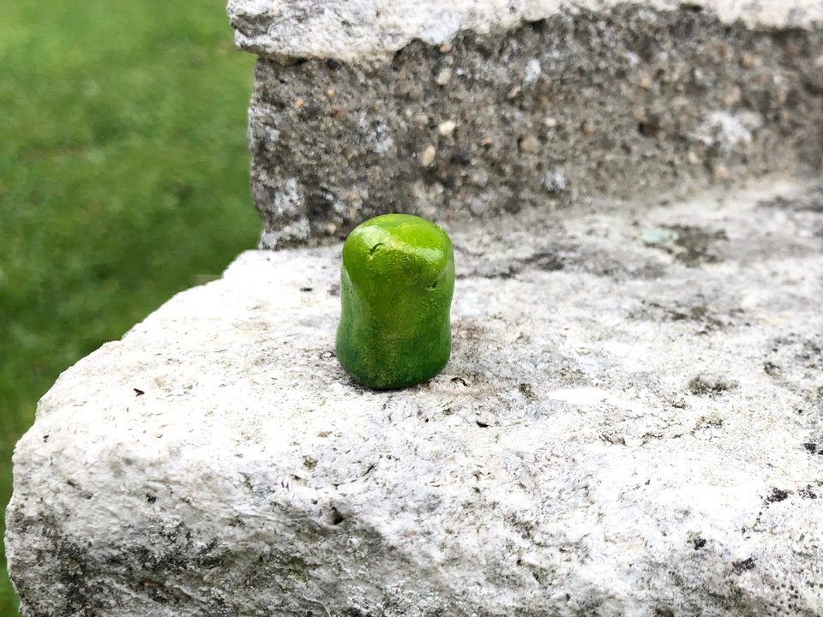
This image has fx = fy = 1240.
Q: Would you mind estimating how wide the small green figurine is?
(a) 28 millimeters
(b) 3 millimeters
(c) 6 millimeters
(d) 13 millimeters
A: a
Q: Can you estimate how long the small green figurine is?
(a) 44 millimeters
(b) 25 millimeters
A: a
